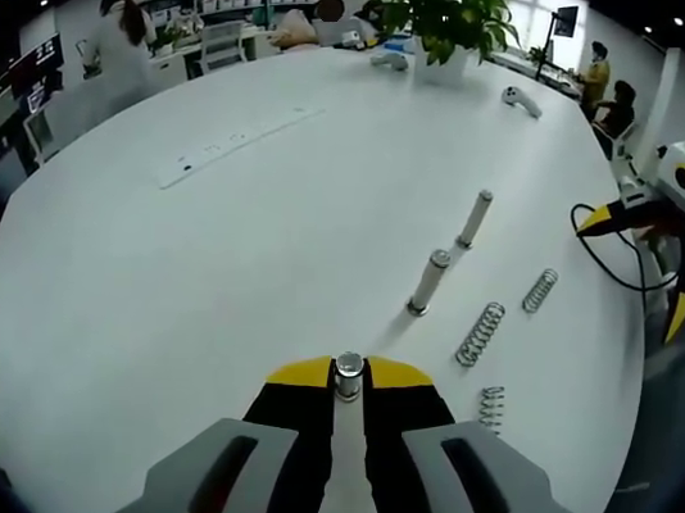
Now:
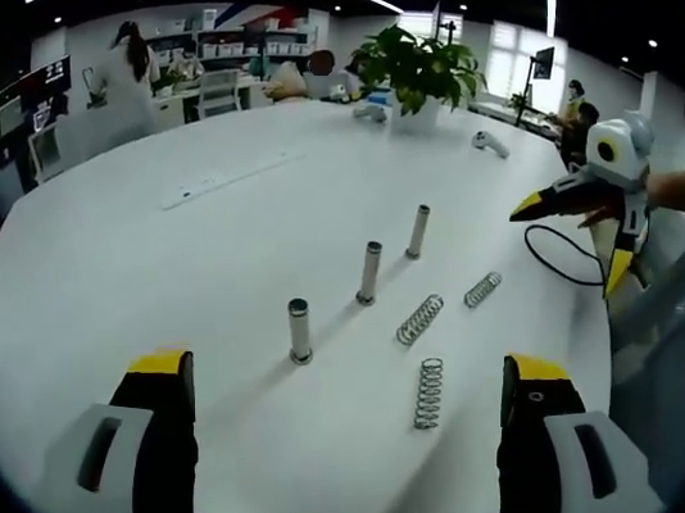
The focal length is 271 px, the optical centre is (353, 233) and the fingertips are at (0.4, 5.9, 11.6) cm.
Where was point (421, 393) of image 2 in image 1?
[482, 425]
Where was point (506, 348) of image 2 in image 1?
[567, 367]
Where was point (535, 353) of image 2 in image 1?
[595, 375]
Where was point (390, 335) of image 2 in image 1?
[447, 354]
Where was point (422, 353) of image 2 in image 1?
[481, 374]
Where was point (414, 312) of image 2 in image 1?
[474, 326]
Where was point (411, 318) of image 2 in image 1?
[470, 335]
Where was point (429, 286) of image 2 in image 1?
[484, 287]
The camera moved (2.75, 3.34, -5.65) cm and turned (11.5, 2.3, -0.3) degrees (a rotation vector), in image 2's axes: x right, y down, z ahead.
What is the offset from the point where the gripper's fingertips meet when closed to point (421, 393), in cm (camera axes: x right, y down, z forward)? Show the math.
Match in image 1: (482, 425)
Lens distortion: too large to triangulate
Estimated depth ≈ 15.9 cm
Right of the camera ≈ 4.7 cm
Down from the camera ≈ 11.0 cm
From the fingertips = (right, down, depth) − fingertips = (4.7, 11.0, 15.9) − (0.4, 5.9, 11.6) = (4.3, 5.1, 4.3) cm
Between the fingers? no
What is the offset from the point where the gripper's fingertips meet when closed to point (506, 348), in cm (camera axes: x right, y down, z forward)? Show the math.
Match in image 1: (567, 367)
Lens distortion: too large to triangulate
Estimated depth ≈ 19.0 cm
Right of the camera ≈ 13.1 cm
Down from the camera ≈ 9.8 cm
From the fingertips = (right, down, depth) − fingertips = (13.1, 9.8, 19.0) − (0.4, 5.9, 11.6) = (12.7, 3.9, 7.4) cm
Between the fingers? no
